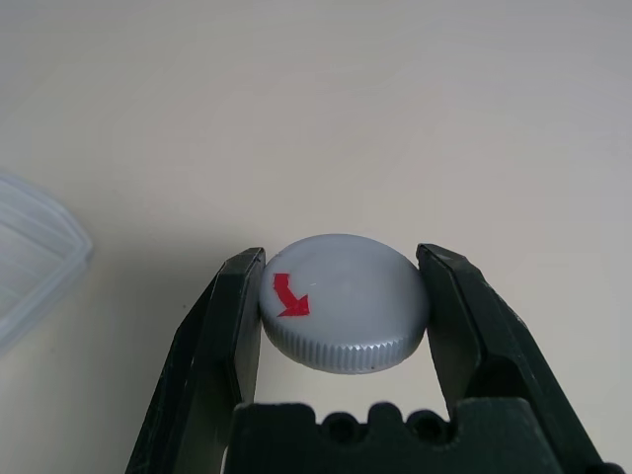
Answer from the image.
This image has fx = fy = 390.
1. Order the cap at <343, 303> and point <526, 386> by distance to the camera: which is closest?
Point <526, 386> sits closer.
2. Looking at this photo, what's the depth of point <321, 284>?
It's roughly 11.0 centimetres from the lens.
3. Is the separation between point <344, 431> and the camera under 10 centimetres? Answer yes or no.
Yes
